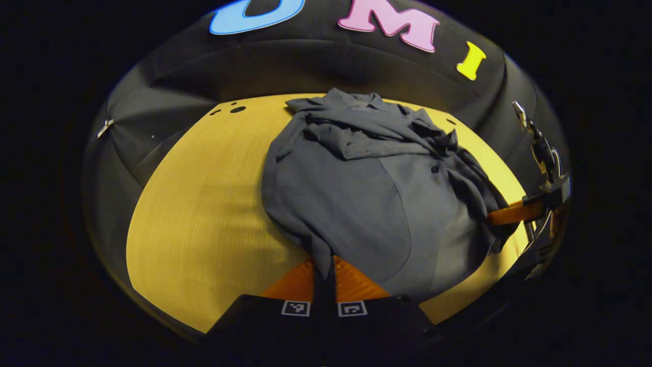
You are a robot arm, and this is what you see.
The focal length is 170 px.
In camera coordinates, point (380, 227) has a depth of 0.173 m.
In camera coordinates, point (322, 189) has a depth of 0.205 m.
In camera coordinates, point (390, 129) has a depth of 0.289 m.
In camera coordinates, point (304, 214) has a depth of 0.178 m.
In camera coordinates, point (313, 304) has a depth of 0.066 m.
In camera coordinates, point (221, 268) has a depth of 0.126 m.
